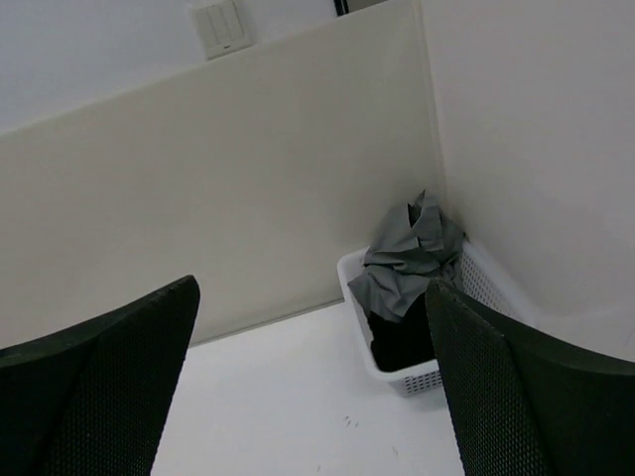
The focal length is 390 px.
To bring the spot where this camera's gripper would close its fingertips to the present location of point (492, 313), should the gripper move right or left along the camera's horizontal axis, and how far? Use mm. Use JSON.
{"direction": "right", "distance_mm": 51}

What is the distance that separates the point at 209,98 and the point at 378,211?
38.9cm

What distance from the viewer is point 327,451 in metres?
0.60

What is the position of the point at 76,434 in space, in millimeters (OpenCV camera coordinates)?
(-50, 40, 77)

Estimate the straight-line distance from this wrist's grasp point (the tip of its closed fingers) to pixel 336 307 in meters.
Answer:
0.75

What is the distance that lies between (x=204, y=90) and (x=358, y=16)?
10.96 inches

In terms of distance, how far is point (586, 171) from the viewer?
1.259 ft

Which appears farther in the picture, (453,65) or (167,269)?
(167,269)

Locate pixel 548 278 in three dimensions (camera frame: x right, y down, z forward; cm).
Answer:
(29.9, 5.8, 52.1)

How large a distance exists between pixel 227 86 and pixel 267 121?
8.6 centimetres

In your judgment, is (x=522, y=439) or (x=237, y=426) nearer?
(x=522, y=439)

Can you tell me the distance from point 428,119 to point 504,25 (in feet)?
0.94

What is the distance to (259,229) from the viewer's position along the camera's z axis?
79.0 centimetres

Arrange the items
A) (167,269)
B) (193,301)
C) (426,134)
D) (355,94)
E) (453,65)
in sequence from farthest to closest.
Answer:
1. (167,269)
2. (426,134)
3. (355,94)
4. (453,65)
5. (193,301)

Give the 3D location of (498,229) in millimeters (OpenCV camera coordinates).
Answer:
(278, -9, 627)

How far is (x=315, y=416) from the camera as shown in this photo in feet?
2.17

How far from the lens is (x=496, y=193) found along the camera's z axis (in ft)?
1.94

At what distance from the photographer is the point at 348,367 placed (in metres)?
0.73

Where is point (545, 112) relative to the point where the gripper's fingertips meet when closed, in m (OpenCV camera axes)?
(0.243, -0.152, 0.269)

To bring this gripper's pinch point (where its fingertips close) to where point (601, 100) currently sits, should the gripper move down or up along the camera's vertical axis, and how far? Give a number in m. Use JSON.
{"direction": "up", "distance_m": 0.138}

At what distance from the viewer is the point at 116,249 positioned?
763mm

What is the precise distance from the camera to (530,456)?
0.07 metres

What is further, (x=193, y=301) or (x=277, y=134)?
(x=277, y=134)

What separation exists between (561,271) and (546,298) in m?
0.07

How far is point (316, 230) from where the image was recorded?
32.02 inches

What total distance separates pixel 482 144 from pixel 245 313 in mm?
611

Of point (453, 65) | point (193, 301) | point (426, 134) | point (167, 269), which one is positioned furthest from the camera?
point (167, 269)
